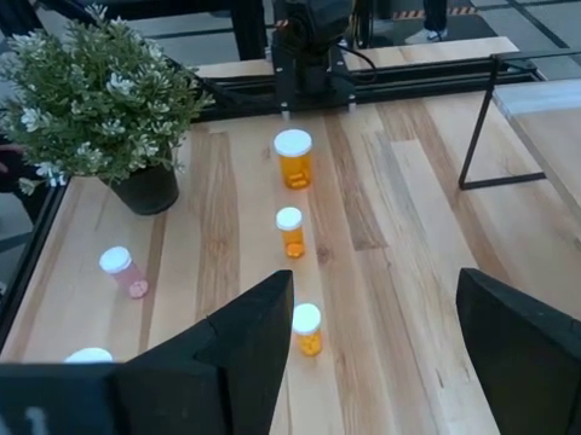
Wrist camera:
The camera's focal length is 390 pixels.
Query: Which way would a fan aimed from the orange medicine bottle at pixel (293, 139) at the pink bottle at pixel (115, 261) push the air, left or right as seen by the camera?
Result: left
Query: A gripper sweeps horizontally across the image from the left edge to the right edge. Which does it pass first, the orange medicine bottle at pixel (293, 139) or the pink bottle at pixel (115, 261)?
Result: the pink bottle
